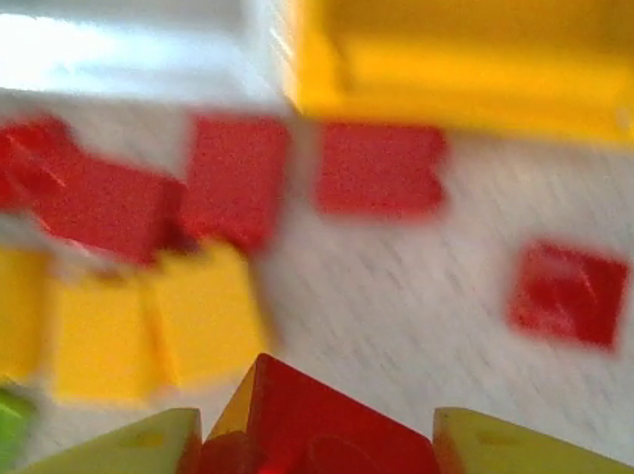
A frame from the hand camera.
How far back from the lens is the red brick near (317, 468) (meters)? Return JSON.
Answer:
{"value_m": 0.082}
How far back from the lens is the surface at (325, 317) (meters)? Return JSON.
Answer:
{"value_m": 0.220}
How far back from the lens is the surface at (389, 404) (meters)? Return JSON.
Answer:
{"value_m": 0.217}
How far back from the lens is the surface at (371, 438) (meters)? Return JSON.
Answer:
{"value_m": 0.090}
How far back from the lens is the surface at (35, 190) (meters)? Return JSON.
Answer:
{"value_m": 0.206}
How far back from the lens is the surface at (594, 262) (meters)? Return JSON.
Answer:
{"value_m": 0.194}
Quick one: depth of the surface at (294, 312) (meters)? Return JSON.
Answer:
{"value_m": 0.221}
